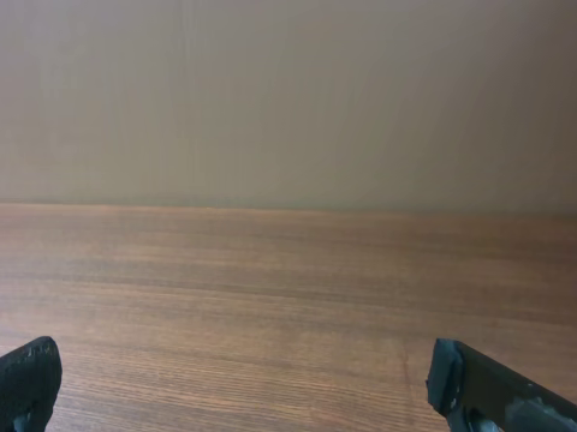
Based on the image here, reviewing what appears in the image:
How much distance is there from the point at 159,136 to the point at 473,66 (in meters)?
0.47

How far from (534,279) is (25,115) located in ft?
2.55

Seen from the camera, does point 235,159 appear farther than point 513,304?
Yes

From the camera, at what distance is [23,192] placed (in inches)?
26.89

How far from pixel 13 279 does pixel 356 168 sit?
0.50 m

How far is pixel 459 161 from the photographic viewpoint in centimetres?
59.9

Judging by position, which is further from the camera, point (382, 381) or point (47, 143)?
point (47, 143)

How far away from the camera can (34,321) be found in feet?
1.26

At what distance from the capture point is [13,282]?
1.475ft

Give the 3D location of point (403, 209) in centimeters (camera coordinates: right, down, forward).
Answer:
(17.9, -1.0, 63.4)

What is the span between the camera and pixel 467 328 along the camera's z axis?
38.3 centimetres

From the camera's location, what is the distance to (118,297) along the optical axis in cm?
42.5

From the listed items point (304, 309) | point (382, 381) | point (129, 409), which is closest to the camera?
point (129, 409)

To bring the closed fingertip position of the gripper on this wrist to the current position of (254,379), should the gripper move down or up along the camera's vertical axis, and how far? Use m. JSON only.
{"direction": "down", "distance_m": 0.102}

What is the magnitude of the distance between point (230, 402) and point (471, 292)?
0.28 meters

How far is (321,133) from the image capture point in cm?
59.9

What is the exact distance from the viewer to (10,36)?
1.868ft

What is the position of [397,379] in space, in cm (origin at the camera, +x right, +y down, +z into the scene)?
(8.7, 13.3, 32.5)

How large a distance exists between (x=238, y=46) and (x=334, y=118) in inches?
6.87

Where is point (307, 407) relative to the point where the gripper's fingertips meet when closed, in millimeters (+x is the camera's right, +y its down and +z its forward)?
(23, 112, 206)

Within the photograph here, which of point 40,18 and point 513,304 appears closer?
point 513,304

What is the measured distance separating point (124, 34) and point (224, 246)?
353mm

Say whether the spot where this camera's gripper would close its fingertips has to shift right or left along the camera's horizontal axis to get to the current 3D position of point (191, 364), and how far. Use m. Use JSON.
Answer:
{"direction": "left", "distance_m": 0.076}

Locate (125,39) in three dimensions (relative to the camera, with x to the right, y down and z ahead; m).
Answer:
(-0.245, -0.267, 0.561)

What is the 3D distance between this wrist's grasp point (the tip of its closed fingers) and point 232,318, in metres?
0.31

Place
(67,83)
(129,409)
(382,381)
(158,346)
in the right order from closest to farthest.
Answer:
(129,409), (382,381), (158,346), (67,83)

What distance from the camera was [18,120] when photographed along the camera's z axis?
62.6 cm
